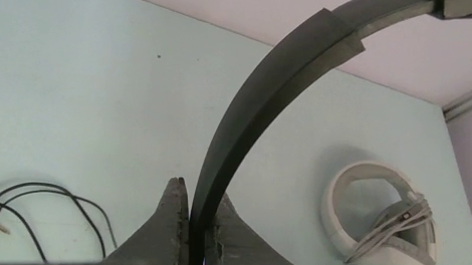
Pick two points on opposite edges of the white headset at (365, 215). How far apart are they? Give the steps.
Actual size ≈ 16.7 cm
Edges: (321, 215), (431, 215)
Size in the image = 431 − 321 = 110 px
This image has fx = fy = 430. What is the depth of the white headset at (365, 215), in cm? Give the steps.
Depth = focal length × actual size / size in the image = 430 × 16.7 / 110 = 65.3 cm
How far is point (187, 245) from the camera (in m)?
0.089
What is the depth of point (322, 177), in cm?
71.9
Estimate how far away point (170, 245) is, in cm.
8.8
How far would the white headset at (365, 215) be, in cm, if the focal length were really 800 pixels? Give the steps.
Depth = focal length × actual size / size in the image = 800 × 16.7 / 110 = 121.5 cm
